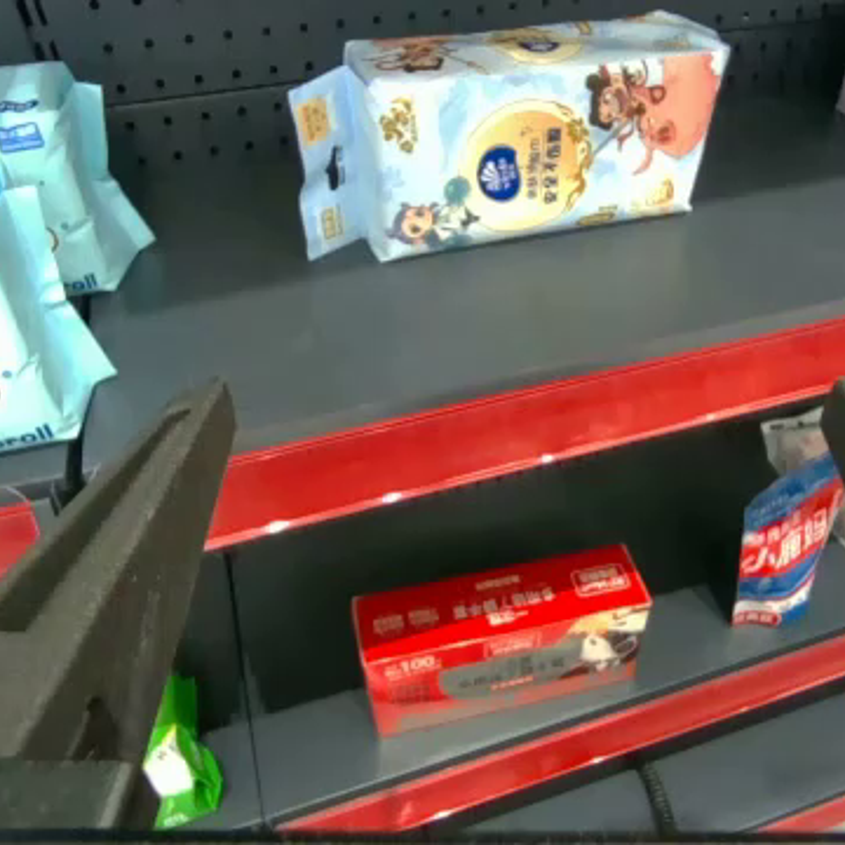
What size is the red box along its longest edge? Reply in plain English. 232 millimetres, roughly.
